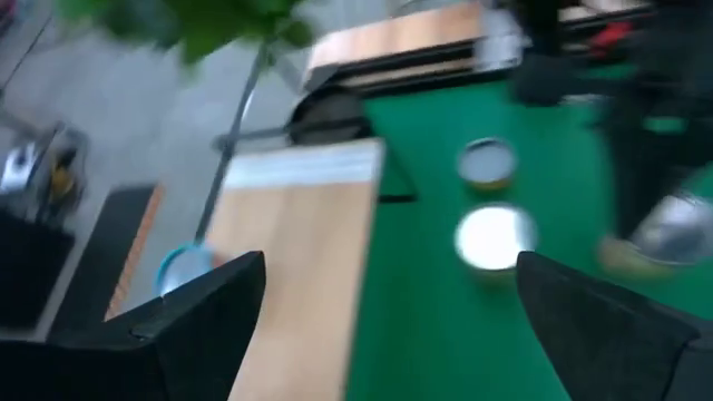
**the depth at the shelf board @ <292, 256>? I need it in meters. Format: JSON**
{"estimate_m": 0.345}

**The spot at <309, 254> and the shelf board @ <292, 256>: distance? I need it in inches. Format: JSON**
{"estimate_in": 0.7}

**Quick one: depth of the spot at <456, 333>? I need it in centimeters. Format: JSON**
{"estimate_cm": 39.5}

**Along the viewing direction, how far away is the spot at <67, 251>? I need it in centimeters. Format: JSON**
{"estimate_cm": 203.6}

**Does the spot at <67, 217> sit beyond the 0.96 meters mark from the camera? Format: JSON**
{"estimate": true}

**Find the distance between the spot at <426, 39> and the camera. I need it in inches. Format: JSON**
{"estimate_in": 22.9}

